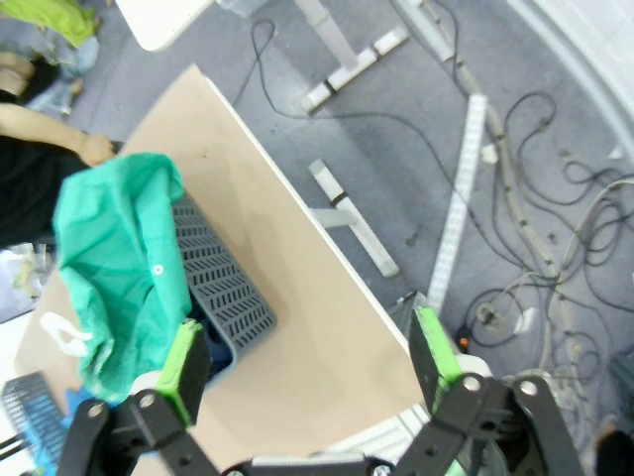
- farthest of the point at (234, 69) and the point at (41, 345): The point at (234, 69).
- the point at (139, 82) farther than the point at (162, 264) by: 1.3 metres.
- lens-to-point at (99, 378) distance: 0.4 metres.
- range the point at (162, 264) to the point at (378, 242): 1.0 metres.
- lens-to-point at (268, 89) distance: 1.4 metres.
- camera-to-point at (378, 242) distance: 1.3 metres.
- point-to-point distance the point at (268, 89)–the point at (41, 345): 1.3 metres.
